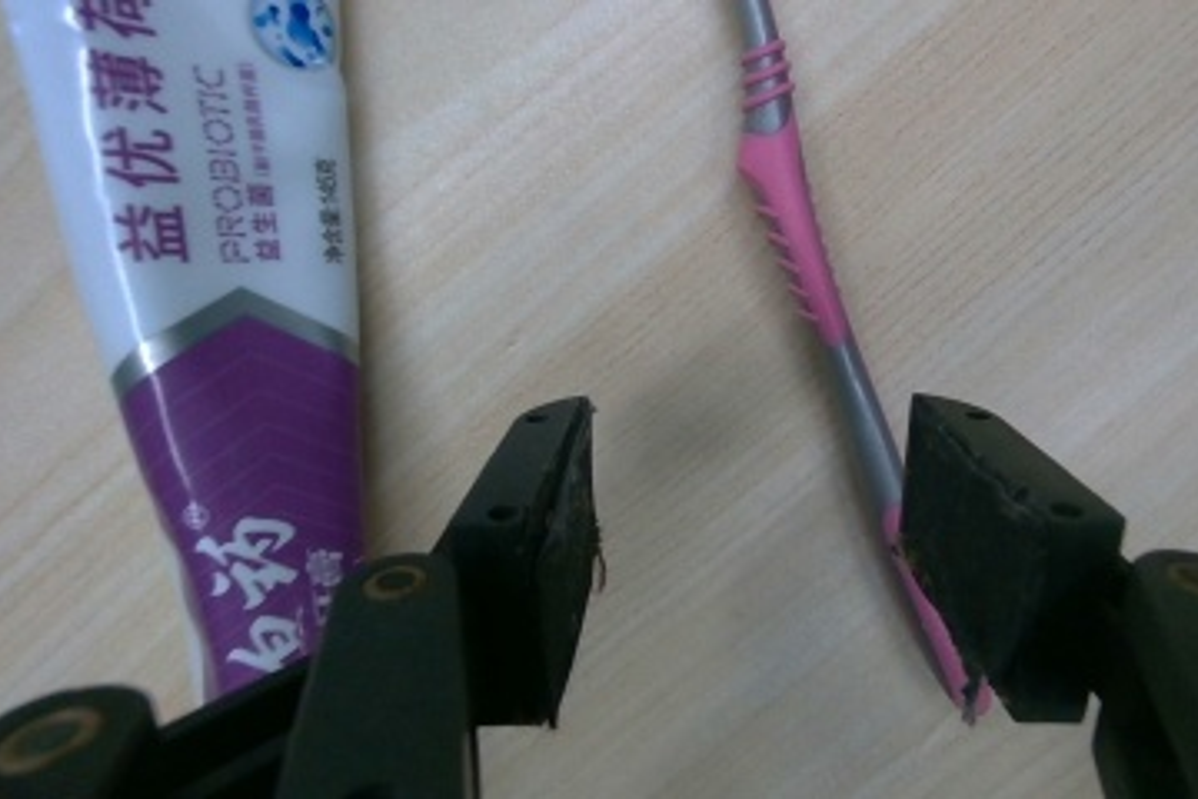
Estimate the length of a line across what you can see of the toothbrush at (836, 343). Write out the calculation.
Real size ≈ 12.9 cm
Edge pixels: (745, 55), (949, 695)
Size in the image = √((949 − 745)² + (695 − 55)²) = 672 px
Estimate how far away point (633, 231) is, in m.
0.130
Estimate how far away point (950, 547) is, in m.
0.086
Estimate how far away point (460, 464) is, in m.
0.134
